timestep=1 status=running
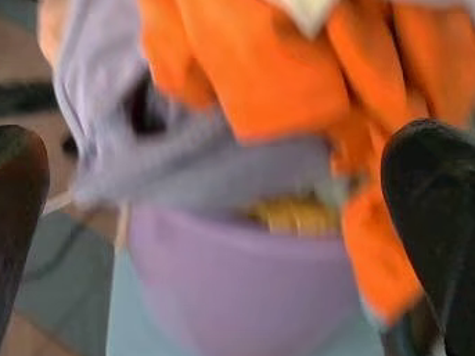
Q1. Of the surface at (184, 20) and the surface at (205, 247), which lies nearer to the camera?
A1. That would be the surface at (184, 20).

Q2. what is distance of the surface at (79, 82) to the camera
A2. About 35.6 cm from the camera.

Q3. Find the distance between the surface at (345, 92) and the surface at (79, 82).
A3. Looks like 17.7 cm.

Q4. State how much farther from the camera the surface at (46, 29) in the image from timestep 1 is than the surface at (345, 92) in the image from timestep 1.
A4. My estimate is 17.4 cm.

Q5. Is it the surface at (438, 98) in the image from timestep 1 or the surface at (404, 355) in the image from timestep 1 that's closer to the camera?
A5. The surface at (438, 98) in the image from timestep 1 is in front.

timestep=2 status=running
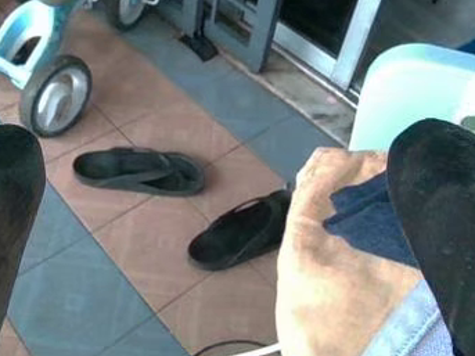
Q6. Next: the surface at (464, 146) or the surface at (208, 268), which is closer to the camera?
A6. The surface at (464, 146).

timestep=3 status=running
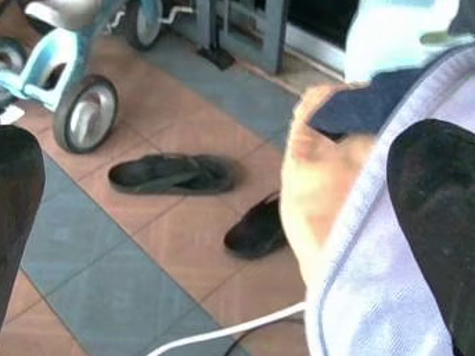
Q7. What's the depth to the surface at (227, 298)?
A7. The surface at (227, 298) sits about 99.6 cm away.

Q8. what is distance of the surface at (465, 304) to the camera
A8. Roughly 8.5 cm.

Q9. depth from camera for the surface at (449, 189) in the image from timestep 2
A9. The camera is 8.6 cm from the surface at (449, 189) in the image from timestep 2.

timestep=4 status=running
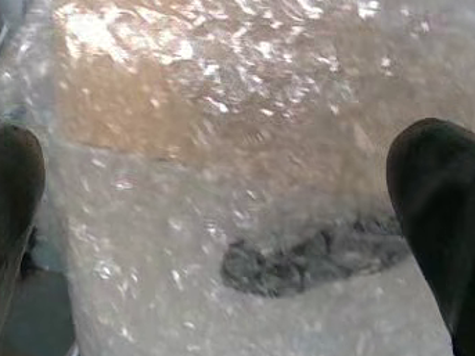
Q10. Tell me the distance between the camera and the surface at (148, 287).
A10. Roughly 16.6 cm.

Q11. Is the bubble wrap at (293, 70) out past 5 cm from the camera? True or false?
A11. true

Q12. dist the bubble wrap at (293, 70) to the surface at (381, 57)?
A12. It comes to 1.9 cm.

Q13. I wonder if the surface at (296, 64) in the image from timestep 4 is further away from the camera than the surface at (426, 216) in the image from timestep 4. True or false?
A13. true

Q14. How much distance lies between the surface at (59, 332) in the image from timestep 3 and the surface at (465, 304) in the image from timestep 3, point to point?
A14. approx 95.8 cm

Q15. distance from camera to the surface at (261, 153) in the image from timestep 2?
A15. I'd say 117.7 cm.

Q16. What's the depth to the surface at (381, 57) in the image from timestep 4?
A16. I'd estimate 12.2 cm.

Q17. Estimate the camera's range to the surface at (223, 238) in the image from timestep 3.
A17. Approximately 107.0 cm.

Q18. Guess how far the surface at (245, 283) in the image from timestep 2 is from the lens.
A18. Close to 99.8 cm.

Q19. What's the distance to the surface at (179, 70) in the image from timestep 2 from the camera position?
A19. Looks like 128.6 cm.

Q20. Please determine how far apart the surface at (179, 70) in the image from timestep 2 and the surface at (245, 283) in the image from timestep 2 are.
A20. Straight line: 53.8 cm.

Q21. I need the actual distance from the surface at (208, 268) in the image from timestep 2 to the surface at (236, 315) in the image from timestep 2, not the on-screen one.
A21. roughly 9.2 cm

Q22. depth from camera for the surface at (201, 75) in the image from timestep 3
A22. Depth: 136.0 cm.

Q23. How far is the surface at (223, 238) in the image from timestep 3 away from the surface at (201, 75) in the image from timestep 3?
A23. Close to 47.0 cm.

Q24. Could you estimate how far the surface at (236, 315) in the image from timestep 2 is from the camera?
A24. Approximately 96.2 cm.

